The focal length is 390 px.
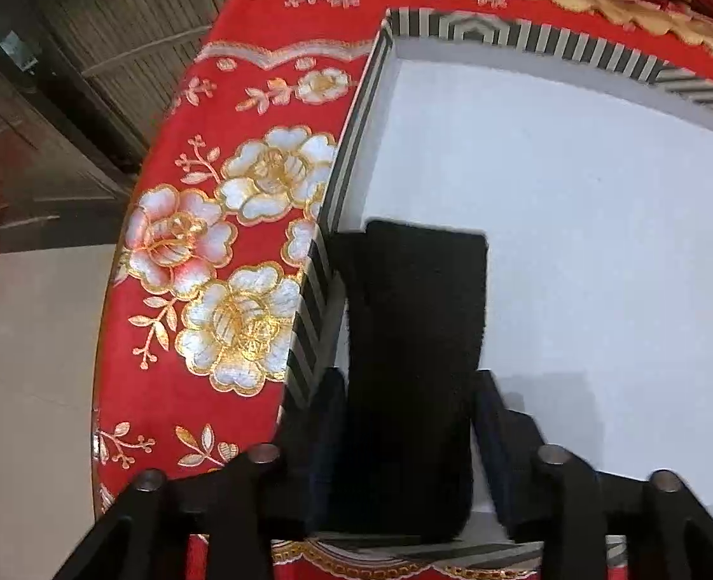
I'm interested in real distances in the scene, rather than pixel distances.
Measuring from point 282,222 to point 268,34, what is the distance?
15.0 cm

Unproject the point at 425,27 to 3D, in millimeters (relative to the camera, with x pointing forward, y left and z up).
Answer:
(165, -31, 134)

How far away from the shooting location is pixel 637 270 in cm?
14.0

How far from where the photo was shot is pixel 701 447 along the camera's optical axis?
0.112 m

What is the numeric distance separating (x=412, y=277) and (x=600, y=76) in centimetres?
16.0

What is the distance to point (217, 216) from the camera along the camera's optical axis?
0.589 feet

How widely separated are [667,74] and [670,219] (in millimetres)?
83

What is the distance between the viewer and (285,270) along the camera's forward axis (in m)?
0.169

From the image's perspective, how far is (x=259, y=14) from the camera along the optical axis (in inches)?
8.91

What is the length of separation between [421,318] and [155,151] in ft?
0.555

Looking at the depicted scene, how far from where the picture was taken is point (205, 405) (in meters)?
0.155

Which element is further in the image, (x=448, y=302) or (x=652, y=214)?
(x=652, y=214)

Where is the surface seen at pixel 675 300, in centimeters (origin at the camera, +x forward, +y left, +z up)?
(13.3, -14.2, -0.5)

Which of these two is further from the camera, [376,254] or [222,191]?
[222,191]

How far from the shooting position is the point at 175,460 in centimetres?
14.8

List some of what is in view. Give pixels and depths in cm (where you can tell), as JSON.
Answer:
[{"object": "shallow white box", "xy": [602, 204], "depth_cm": 15.1}, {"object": "black fuzzy band", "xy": [417, 331]}]

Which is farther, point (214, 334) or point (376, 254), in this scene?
point (214, 334)

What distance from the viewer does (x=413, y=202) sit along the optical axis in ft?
0.542
